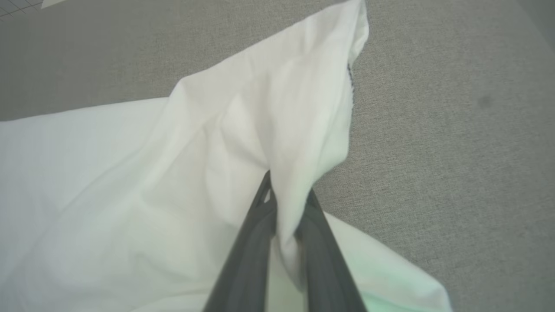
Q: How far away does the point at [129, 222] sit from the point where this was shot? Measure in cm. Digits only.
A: 16.2
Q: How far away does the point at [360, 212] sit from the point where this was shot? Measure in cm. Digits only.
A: 15.6
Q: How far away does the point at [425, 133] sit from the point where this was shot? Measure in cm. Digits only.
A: 16.7
